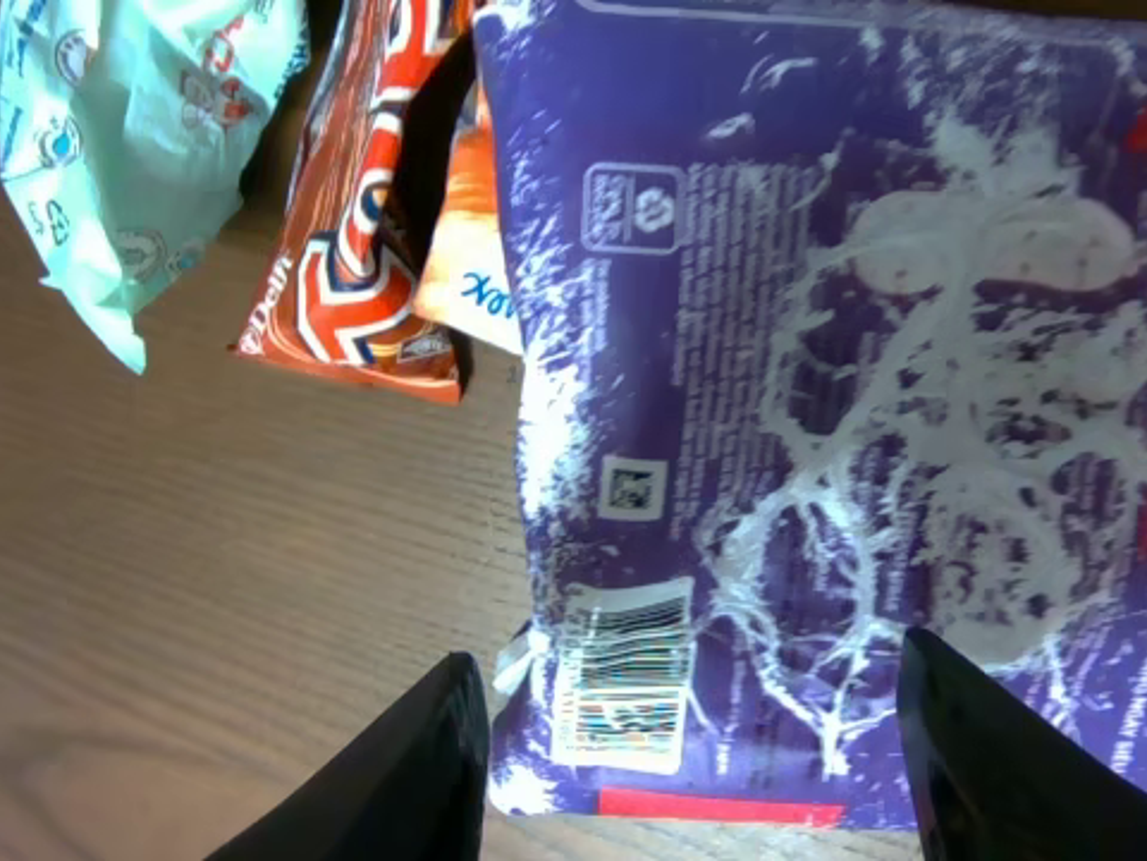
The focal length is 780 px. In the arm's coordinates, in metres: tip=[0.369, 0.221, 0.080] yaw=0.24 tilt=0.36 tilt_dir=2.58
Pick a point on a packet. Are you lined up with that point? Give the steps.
Packet: at (968, 271)
Going straight down, the gripper lands at: (697, 659)
Offset right in the image: about 0.032 m
Offset up in the image: about 0.053 m
Image right, in the arm's axes = (cos(yaw), sin(yaw)) = (cos(0.24), sin(0.24)) = (0.971, 0.238)
Image up, in the arm's axes = (-sin(yaw), cos(yaw)) = (-0.238, 0.971)
Move = offset right * image right + offset up * image up = 0.032 * (0.971, 0.238) + 0.053 * (-0.238, 0.971) = (0.018, 0.059) m
Target = tip + move = (0.369, 0.221) + (0.018, 0.059) = (0.387, 0.280) m
Length of the move = sqrt(0.018^2 + 0.059^2) = 0.062 m
Lined up (within 0.02 m)? 0.062 >= 0.02, so no
